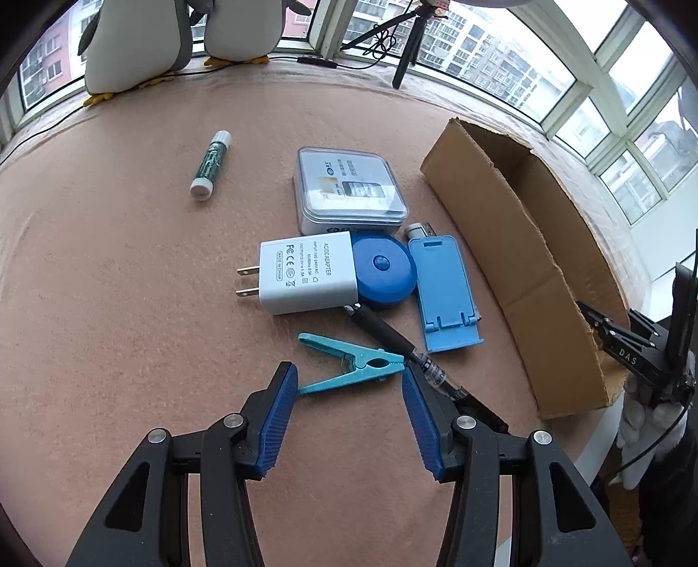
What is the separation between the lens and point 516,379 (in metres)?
0.164

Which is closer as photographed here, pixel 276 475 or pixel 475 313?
pixel 276 475

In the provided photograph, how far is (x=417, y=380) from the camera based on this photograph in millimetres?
98

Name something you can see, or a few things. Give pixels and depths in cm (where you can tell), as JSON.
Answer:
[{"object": "glue stick", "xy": [211, 163], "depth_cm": 15.8}, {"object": "teal clothes peg", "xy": [349, 369], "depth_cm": 13.6}, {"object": "round blue tape measure", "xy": [384, 272], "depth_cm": 15.6}, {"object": "clear plastic case", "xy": [349, 191]}, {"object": "blue phone stand", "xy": [445, 294], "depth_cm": 16.4}, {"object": "white AC adapter", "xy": [307, 272], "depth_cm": 12.5}]

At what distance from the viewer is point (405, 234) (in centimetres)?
19.4

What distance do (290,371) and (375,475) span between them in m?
0.072

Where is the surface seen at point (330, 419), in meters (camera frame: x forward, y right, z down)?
(0.122, -0.009, 0.067)

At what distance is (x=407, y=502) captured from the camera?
107 mm

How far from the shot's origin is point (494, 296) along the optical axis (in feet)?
0.636

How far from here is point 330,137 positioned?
0.231 m

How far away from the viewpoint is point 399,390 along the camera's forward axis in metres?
0.139

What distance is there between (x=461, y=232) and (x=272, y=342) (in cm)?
17.1

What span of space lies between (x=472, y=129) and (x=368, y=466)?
0.915 ft

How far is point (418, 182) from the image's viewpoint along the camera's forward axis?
0.233 metres

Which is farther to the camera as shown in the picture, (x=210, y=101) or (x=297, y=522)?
(x=210, y=101)

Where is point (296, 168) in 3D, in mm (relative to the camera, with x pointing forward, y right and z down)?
(175, -37, -81)

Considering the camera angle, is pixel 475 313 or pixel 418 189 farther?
pixel 418 189

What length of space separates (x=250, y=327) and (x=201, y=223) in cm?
7.7
